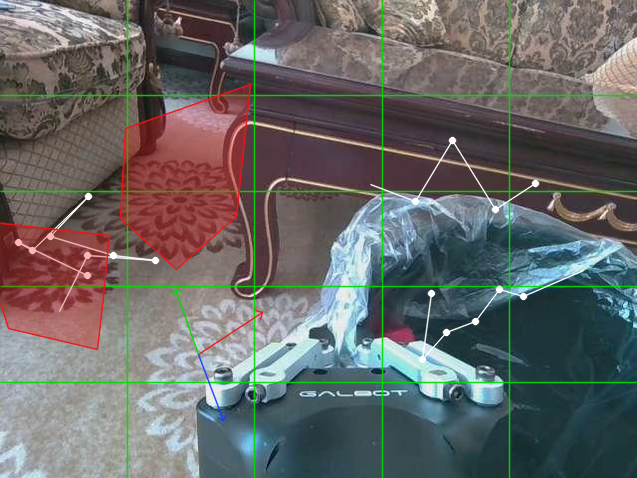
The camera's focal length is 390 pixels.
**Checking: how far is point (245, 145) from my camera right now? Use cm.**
Approximately 68.7 cm.

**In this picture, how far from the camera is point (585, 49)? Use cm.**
About 204.7 cm.

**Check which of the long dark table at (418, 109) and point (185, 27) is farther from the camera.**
That would be point (185, 27).

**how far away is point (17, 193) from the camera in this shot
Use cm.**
That's 75.6 cm.

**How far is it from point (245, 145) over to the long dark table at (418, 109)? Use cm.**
Around 29.7 cm.

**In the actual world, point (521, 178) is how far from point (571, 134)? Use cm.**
My estimate is 10.6 cm.

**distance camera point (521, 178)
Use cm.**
Roughly 69.8 cm from the viewpoint.

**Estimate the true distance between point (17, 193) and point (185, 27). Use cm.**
The distance is about 123.6 cm.

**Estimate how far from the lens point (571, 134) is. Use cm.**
Maybe 61.9 cm.

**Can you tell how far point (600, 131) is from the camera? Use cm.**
Estimated at 63.0 cm.

